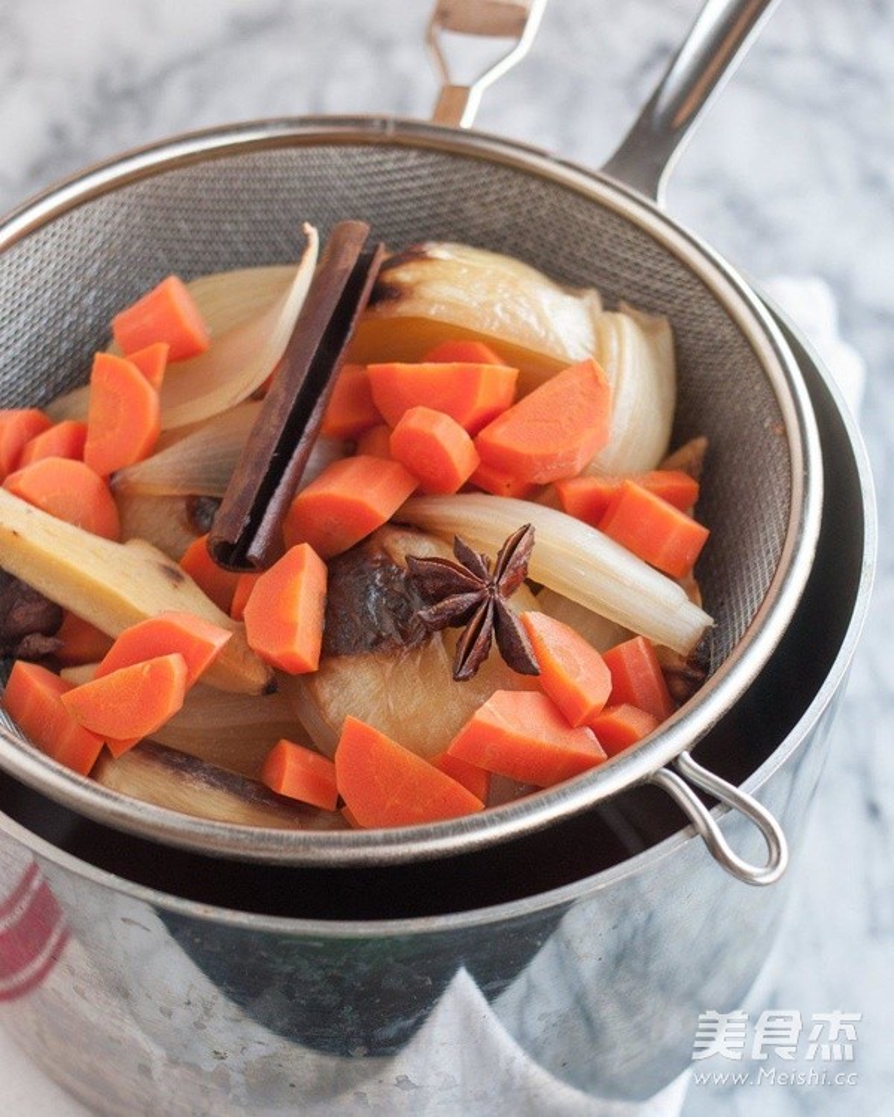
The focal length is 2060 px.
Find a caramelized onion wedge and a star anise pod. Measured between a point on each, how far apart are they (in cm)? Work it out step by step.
Caramelized onion wedge: pixel (571, 562), depth ≈ 40.4 cm
Star anise pod: pixel (477, 602), depth ≈ 38.6 cm
Difference in the image plane ≈ 2.0 cm
Depth difference = 40.4 - 38.6 = 1.8 cm
Total distance = sqrt(difference in the image plane^2 + depth difference^2) = sqrt(2.0^2 + 1.8^2) = 2.7 cm
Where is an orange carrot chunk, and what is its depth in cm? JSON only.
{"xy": [526, 740], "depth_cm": 37.4}
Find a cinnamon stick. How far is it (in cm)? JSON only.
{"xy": [295, 402], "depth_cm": 42.2}
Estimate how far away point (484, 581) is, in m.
0.393
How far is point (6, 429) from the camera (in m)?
0.441
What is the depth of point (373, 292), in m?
0.443
